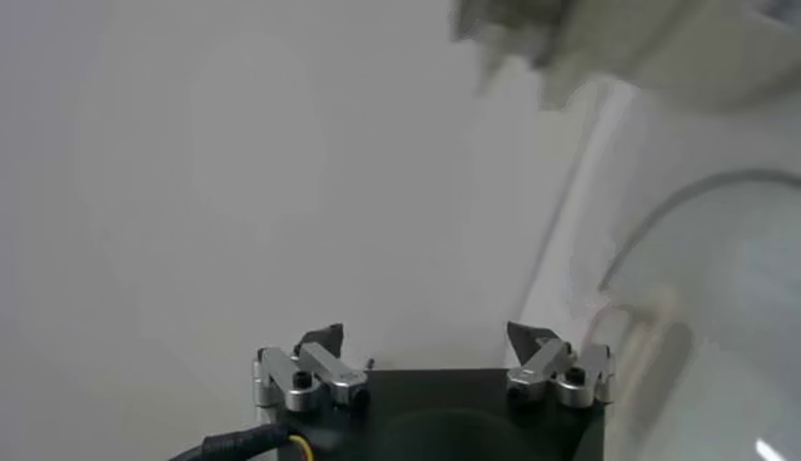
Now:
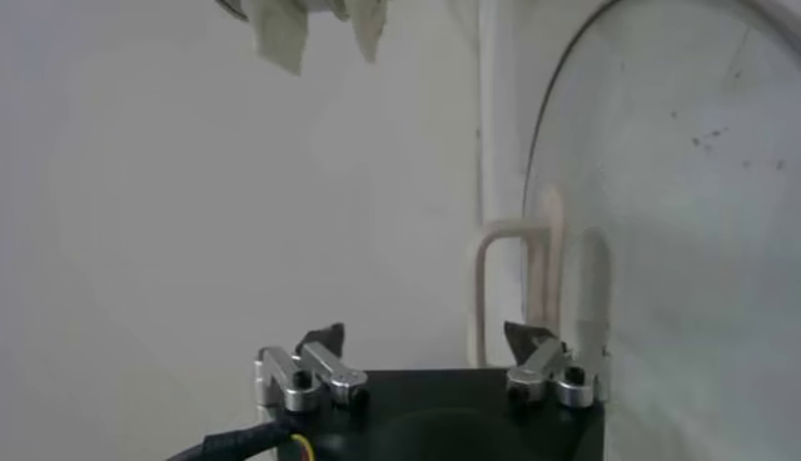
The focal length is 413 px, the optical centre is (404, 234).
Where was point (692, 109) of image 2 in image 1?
out of view
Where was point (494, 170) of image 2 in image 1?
[581, 216]
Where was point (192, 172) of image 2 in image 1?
[309, 114]
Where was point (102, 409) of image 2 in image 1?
[160, 284]
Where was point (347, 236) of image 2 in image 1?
[423, 218]
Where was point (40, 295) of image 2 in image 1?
[143, 171]
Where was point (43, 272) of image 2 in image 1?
[152, 153]
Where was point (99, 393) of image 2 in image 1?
[162, 271]
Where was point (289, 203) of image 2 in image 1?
[383, 172]
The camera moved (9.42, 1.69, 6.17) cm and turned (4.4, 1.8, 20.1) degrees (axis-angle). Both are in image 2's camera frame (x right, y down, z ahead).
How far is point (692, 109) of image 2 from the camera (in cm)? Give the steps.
Match in image 1: out of view, so can't triangulate
Estimated depth ≈ 14.7 cm
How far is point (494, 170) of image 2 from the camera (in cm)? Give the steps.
Match in image 1: (581, 216)
Lens distortion: small
Corrected for the turn = (581, 216) rotated by (-4.4, -1.8, -20.1) degrees = (554, 191)
Parallax in x = 554 − 494 = 60 px
Pixels from centre = 554 − 404 = 150 px
Depth = (focal length × move right − pixels from centre × move ahead) ÷ parallax = (413 × 9.42 − 150 × 6.17) ÷ 60 = (3890.46 − 925.5) ÷ 60 = 2964.96 ÷ 60 = 49.4 cm
